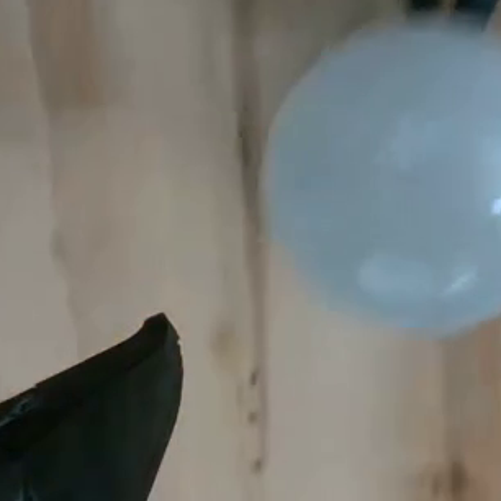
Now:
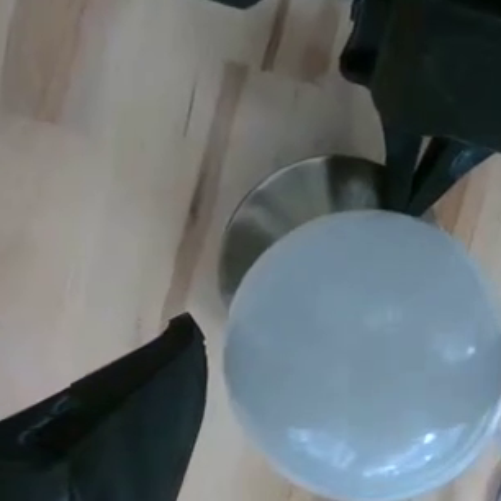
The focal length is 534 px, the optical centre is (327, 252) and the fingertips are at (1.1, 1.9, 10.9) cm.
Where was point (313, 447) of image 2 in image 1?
[379, 286]
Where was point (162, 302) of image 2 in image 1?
[242, 247]
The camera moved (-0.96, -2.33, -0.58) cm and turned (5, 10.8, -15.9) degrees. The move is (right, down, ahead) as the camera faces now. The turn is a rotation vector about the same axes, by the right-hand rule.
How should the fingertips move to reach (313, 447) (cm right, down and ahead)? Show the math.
Match in image 1: (379, 286)
Lens distortion: small
With the camera's turn undone = (379, 286) rotated by (-5, -10.8, 15.9) degrees = (261, 332)
Shift in y = 332 - 447 = -115 px
Pixels from centre = 332 - 252 = 80 px
Depth = (focal length * move down - pixels from centre * move ahead) / shift = (534 * (-2.33) - 80 * (-0.58)) / (-115) = (-1244.22 - (-46.4)) / (-115) = -1197.82 / (-115) = 10.4 cm
Right of the camera = (x - centre x) * depth / focal length = (313 - 327) * 10.4 / 534 = -0.3 cm
Down from the camera = (y - centre y) * depth / focal length = (447 - 252) * 10.4 / 534 = 3.8 cm
Offset = (right, down, depth) - fingertips = (-0.3, 3.8, 10.4) - (1.1, 1.9, 10.9) = (-1.4, 1.9, -0.5) cm
Between the fingers? maybe
